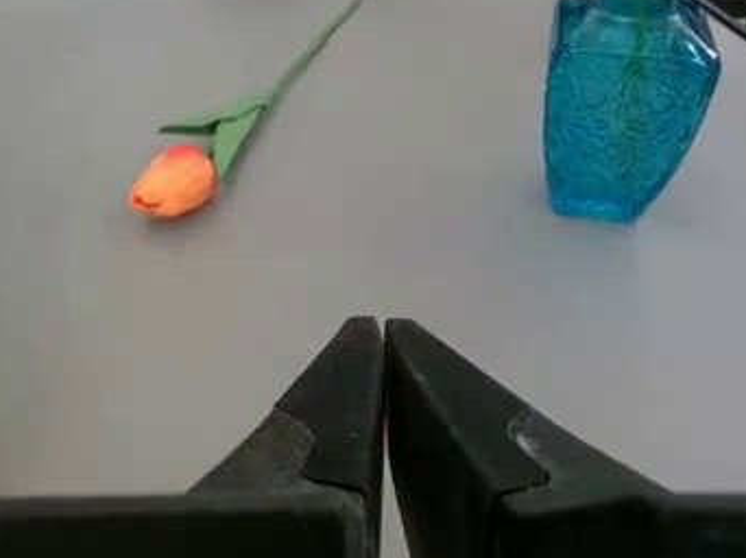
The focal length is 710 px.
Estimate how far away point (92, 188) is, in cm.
39.7
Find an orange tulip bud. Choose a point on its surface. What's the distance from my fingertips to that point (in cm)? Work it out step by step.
Where the fingertips would meet: at (379, 355), depth ≈ 11.0 cm
Orange tulip bud: at (173, 188), depth ≈ 34.1 cm
Ahead = object depth - fingertip depth = 34.1 - 11.0 = 23.1 cm
Right of the fingertips ≈ -7.8 cm
Down from the fingertips ≈ -4.0 cm
Distance = √(ahead² + right² + down²) = √(23.1² + (-7.8)² + (-4.0)²) = 24.7 cm
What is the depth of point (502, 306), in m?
0.310
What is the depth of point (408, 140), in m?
0.417
